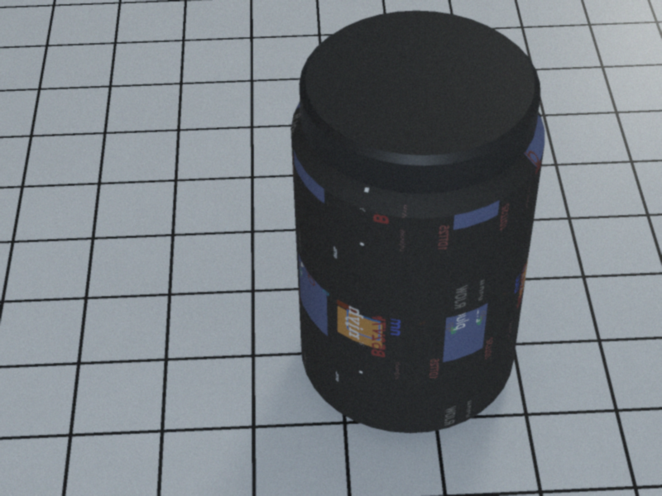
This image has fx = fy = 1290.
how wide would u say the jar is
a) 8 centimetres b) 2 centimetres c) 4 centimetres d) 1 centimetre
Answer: a
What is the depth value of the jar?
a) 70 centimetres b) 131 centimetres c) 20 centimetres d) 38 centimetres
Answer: d
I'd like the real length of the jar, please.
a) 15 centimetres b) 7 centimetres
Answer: a
